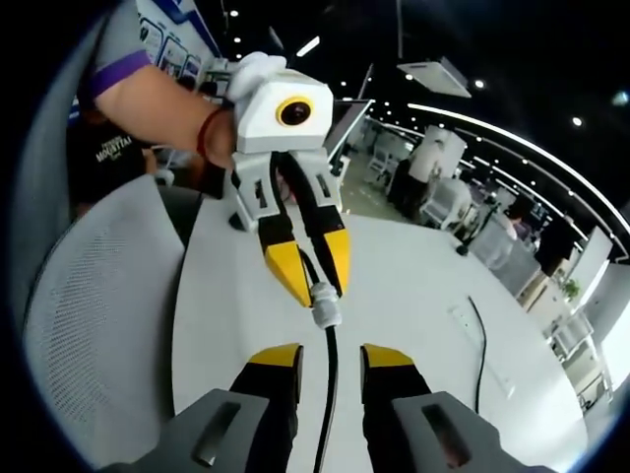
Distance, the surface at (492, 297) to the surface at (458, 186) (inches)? 97.7 inches
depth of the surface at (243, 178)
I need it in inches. 5.8 inches
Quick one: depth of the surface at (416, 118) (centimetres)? 396.4 centimetres
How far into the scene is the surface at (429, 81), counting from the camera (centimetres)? 203.8 centimetres
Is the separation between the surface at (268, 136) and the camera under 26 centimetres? yes
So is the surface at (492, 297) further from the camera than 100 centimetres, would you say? no
